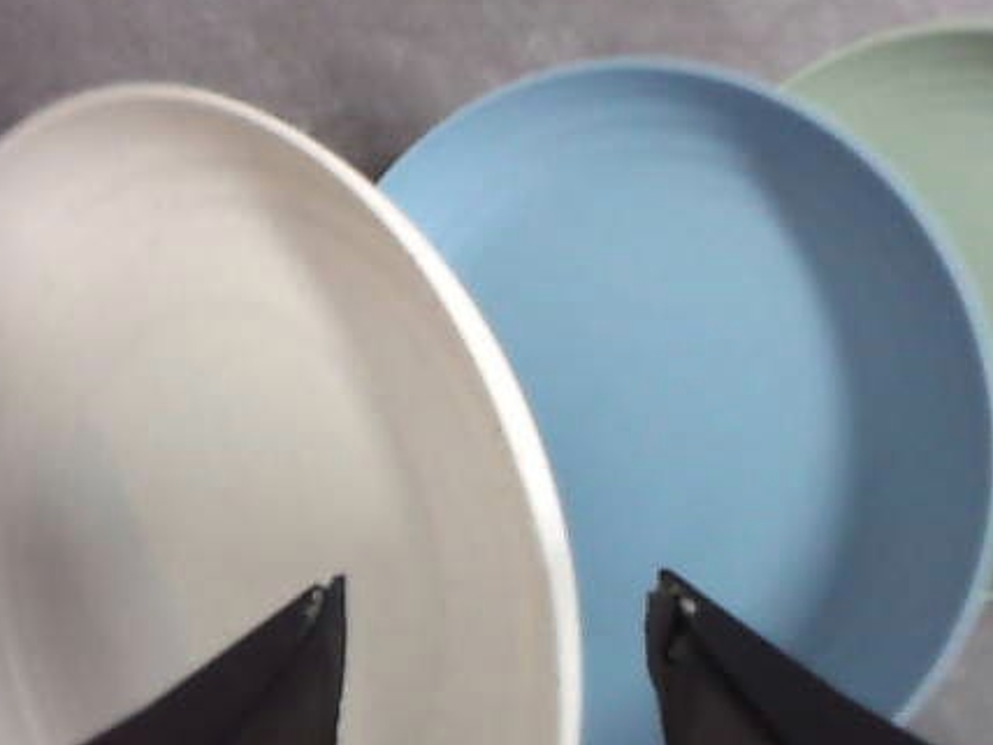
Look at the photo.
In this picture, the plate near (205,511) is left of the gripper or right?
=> left
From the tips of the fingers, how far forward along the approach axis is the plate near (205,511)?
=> roughly 101 mm
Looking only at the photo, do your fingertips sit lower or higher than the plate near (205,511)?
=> lower
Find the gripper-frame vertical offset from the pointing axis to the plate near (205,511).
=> 33 mm down
